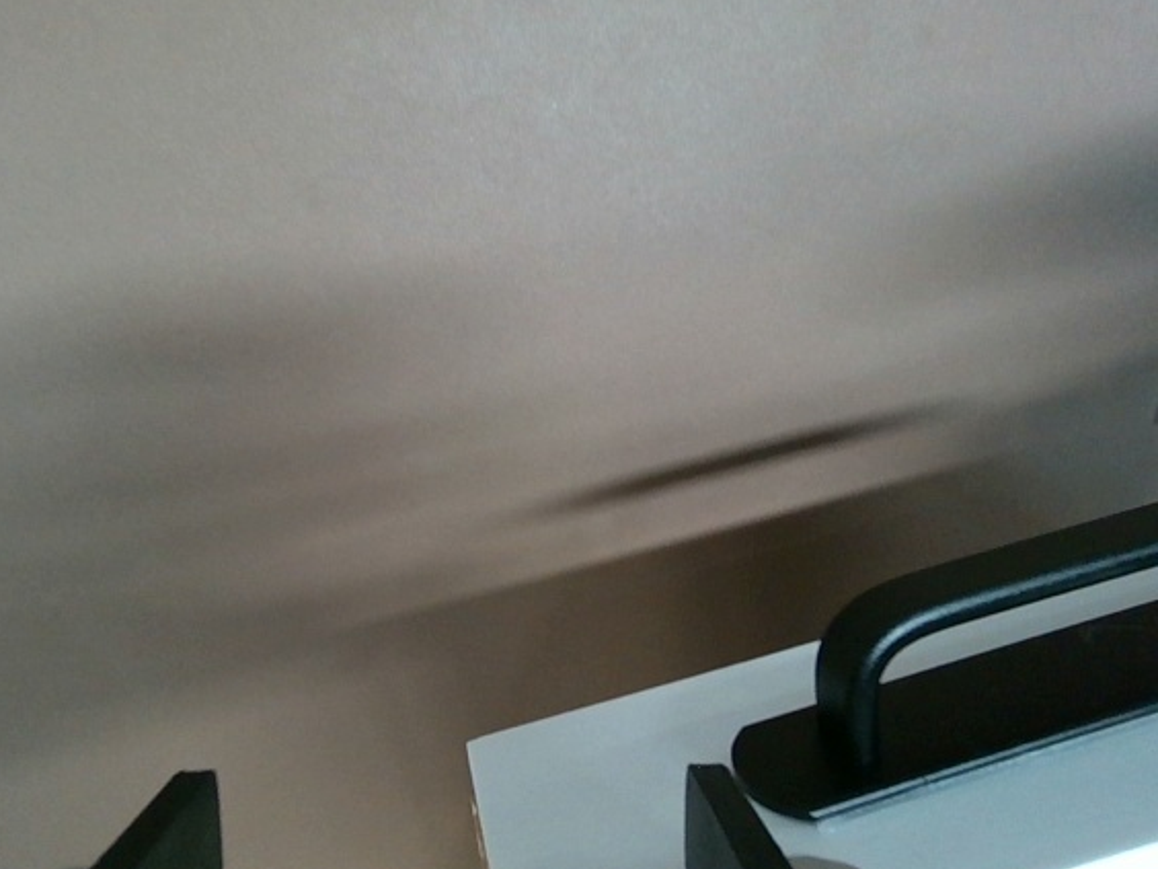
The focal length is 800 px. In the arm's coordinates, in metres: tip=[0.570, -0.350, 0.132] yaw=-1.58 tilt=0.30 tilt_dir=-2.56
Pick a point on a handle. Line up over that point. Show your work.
Handle: pixel (986, 584)
Going straight down, the gripper lands at: (413, 527)
Offset right in the image ≈ 0.115 m
Offset up in the image ≈ 0.034 m, after correcting for the viewing angle (in raw pixels, the point is below the landing spot)
Image right, in the arm's axes = (cos(yaw), sin(yaw)) = (cos(-1.58), sin(-1.58)) = (-0.009, -1.000)
Image up, in the arm's axes = (-sin(yaw), cos(yaw)) = (1.000, -0.009)
Move = offset right * image right + offset up * image up = 0.115 * (-0.009, -1.000) + 0.034 * (1.000, -0.009) = (0.033, -0.115) m
Goal = tip + move = (0.570, -0.350) + (0.033, -0.115) = (0.603, -0.465) m
Length of the move = sqrt(0.033^2 + (-0.115)^2) = 0.120 m
Already lined up (within 0.02 m)? 0.120 >= 0.02, so no
